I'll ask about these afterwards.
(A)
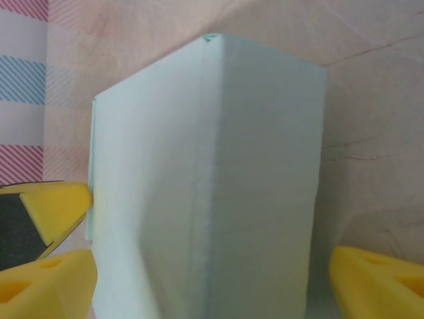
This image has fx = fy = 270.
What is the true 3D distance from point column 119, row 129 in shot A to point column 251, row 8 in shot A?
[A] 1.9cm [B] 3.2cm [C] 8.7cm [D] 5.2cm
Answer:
C
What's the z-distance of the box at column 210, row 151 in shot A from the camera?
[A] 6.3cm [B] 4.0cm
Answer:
A
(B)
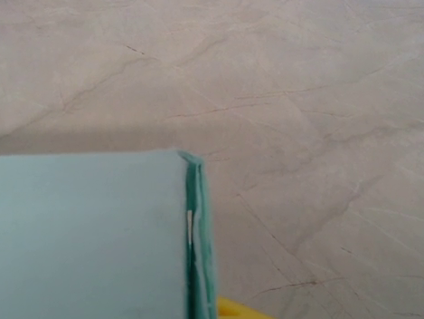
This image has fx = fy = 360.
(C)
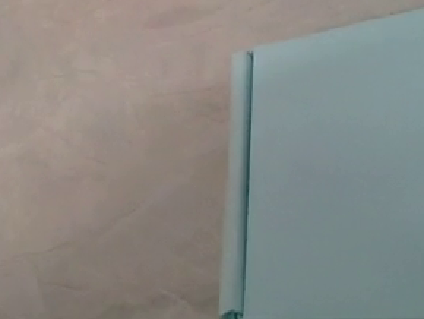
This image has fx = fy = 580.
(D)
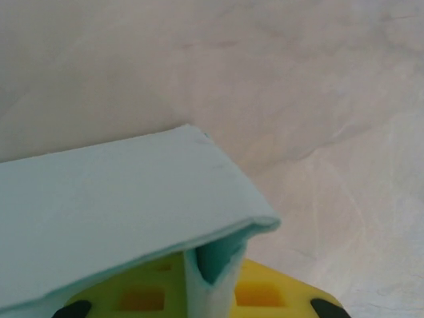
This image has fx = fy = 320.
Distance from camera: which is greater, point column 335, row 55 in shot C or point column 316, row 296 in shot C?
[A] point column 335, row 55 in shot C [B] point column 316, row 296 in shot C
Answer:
A
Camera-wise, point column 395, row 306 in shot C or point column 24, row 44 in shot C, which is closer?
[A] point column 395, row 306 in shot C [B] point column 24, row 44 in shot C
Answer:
A
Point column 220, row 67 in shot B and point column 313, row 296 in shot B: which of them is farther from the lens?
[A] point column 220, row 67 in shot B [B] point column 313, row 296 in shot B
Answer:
A
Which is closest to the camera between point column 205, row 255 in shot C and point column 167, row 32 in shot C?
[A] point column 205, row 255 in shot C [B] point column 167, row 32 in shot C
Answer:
A
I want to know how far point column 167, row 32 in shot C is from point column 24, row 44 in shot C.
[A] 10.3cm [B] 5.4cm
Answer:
A
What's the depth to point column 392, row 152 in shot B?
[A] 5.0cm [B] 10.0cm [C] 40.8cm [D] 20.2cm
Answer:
D
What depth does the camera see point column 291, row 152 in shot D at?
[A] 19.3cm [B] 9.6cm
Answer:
B
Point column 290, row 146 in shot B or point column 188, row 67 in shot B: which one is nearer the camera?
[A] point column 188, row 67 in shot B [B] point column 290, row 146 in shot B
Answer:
B
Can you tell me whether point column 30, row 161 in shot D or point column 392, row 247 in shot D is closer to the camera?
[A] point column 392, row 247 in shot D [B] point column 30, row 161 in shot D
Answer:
B
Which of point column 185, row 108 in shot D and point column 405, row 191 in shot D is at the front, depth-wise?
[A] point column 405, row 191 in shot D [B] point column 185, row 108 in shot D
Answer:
B
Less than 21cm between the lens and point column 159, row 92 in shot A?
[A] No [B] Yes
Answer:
B
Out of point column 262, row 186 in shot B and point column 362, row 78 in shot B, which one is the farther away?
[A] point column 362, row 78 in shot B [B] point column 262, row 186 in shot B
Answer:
A
